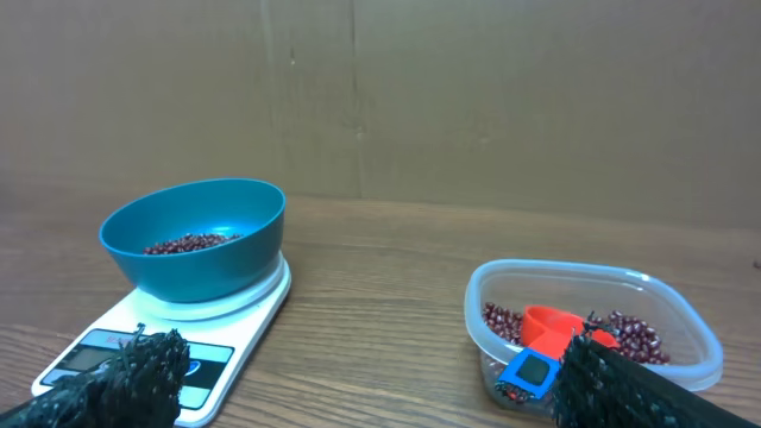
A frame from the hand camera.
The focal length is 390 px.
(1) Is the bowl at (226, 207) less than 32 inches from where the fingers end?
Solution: yes
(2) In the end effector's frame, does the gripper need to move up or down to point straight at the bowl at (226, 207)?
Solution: down
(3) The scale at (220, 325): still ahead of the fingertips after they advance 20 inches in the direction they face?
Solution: no
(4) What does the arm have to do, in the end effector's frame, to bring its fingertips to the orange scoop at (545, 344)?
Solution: right: 4.2 inches; down: 4.2 inches; forward: 4.5 inches
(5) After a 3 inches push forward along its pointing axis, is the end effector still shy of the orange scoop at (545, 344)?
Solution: yes
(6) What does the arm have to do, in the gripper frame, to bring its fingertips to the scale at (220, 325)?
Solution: left: 5.6 inches; down: 6.5 inches; forward: 7.8 inches
